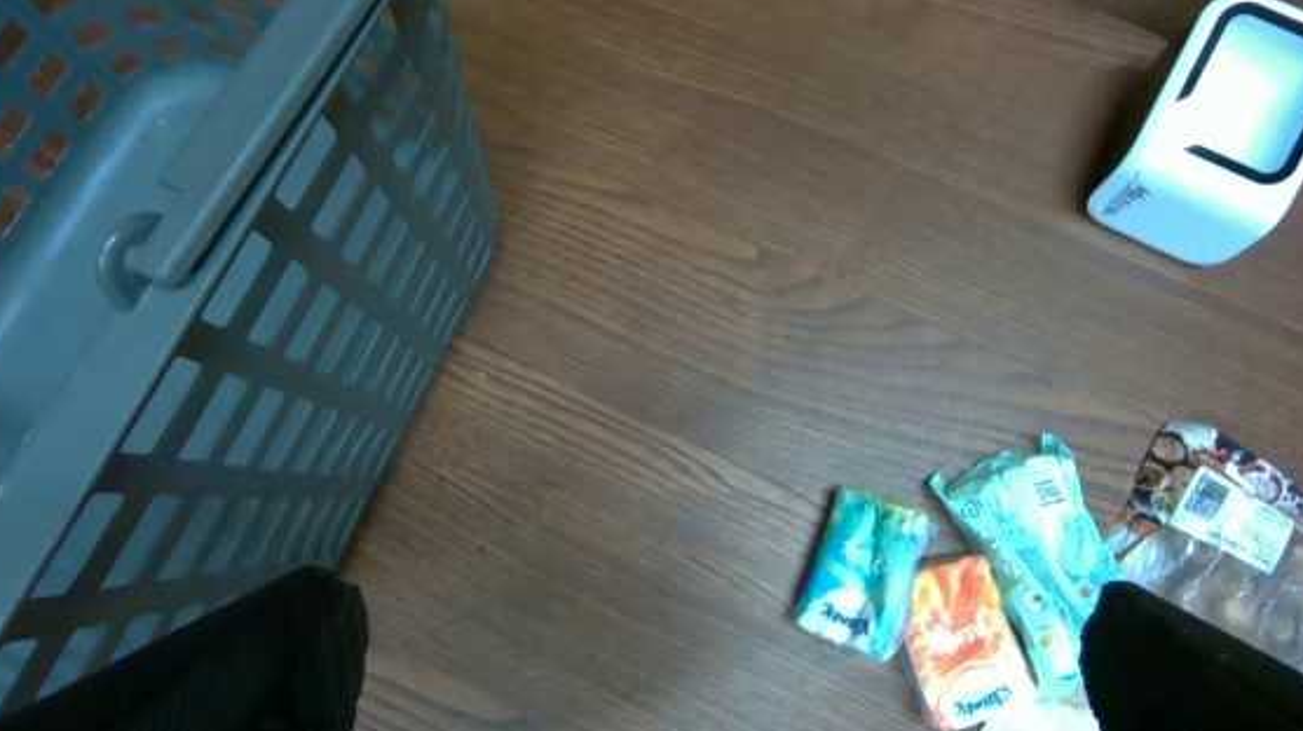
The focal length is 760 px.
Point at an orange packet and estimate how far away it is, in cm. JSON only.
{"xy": [973, 680], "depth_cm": 37.2}
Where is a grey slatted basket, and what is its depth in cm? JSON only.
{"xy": [233, 214], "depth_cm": 16.2}
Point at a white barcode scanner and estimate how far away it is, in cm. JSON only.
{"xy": [1196, 195], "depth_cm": 41.2}
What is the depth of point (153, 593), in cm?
21.6
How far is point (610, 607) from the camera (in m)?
0.403
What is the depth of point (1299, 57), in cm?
40.5
